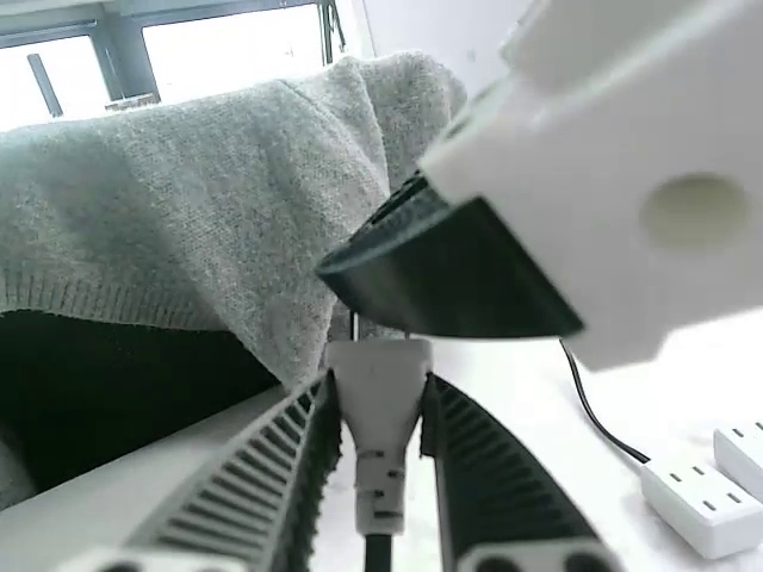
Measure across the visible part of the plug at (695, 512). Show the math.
Physical size ~ 3.1 cm
Edge pixels: (679, 533), (724, 476)
Size in the image = sqrt((724 - 679)**2 + (533 - 476)**2) = 73 px
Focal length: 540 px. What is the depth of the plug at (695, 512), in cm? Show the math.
Depth = focal length * physical size / size in the image = 540 * 3.1 / 73 = 22.9 cm
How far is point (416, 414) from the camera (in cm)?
12.1
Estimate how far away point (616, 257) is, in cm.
7.3
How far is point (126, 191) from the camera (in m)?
0.331
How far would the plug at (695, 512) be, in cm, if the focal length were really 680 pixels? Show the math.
Depth = focal length * physical size / size in the image = 680 * 3.1 / 73 = 28.9 cm
